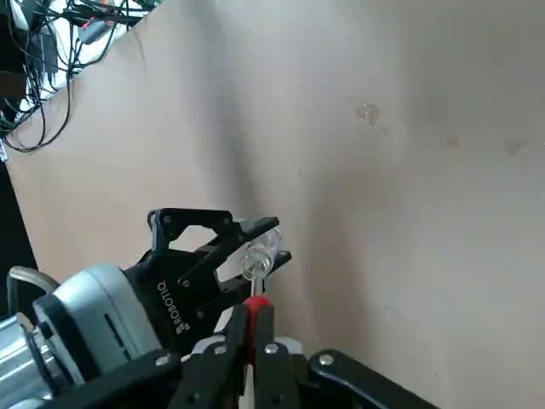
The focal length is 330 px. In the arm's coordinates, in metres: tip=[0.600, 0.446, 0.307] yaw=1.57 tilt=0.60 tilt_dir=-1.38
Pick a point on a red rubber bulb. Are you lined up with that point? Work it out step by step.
Red rubber bulb: at (256, 303)
Where the gripper would land if it went straight down: (407, 204)
Offset right in the picture ≈ 0.004 m
Offset up in the picture ≈ 0.012 m, ignoring height (the point only appears below the landing spot because of the viewpoint)
Picture right, in the arm's axes = (cos(yaw), sin(yaw)) = (cos(1.57), sin(1.57)) = (0.001, 1.000)
Picture up, in the arm's axes = (-sin(yaw), cos(yaw)) = (-1.000, 0.001)
Move = offset right * picture right + offset up * picture up = 0.004 * (0.001, 1.000) + 0.012 * (-1.000, 0.001) = (-0.012, 0.004) m
Goal = tip + move = (0.600, 0.446) + (-0.012, 0.004) = (0.588, 0.450) m
Distance to move = sqrt((-0.012)^2 + 0.004^2) = 0.013 m
Lined up (within 0.02 m)? 0.013 < 0.02, so yes
